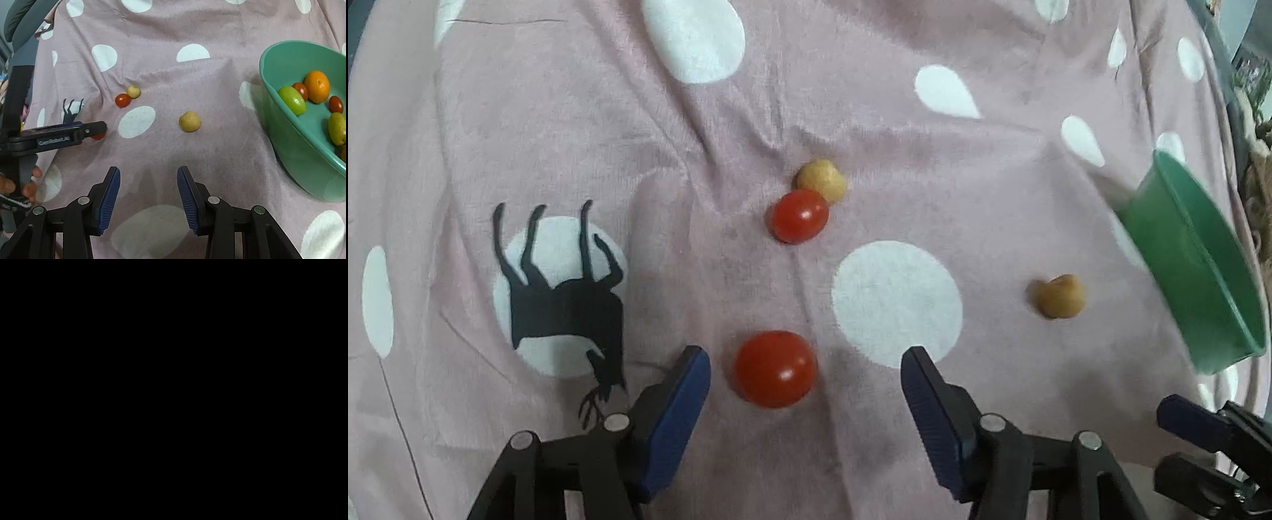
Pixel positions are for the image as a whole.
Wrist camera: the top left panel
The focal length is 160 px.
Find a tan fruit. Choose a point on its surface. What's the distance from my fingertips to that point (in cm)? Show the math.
Where the fingertips would meet: at (151, 171), depth ≈ 12.9 cm
Tan fruit: at (189, 120), depth ≈ 18.7 cm
Ahead = object depth − fingertip depth = 18.7 − 12.9 = 5.8 cm
Right of the fingertips ≈ 4.6 cm
Down from the fingertips ≈ -4.4 cm
Straight-line distance = √(ahead² + right² + down²) = √(5.8² + 4.6² + (-4.4)²) = 8.6 cm
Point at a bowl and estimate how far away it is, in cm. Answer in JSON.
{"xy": [280, 111], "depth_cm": 8.4}
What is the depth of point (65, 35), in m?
0.34
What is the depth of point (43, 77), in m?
0.41
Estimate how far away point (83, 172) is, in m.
0.22
